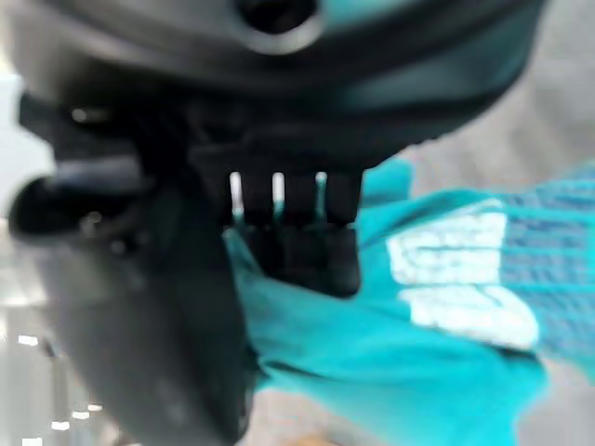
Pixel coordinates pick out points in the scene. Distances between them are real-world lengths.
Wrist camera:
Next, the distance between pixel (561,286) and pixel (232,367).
Approximately 201 millimetres.
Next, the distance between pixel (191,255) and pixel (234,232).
Approximately 51 millimetres.
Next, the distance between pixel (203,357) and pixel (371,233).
Approximately 124 millimetres.
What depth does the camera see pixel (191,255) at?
Approximately 76 millimetres.
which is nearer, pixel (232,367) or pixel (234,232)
Pixel (232,367).
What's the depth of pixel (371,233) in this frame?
Approximately 178 millimetres.
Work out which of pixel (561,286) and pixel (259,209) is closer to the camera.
Pixel (259,209).
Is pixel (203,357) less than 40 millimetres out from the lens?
No.
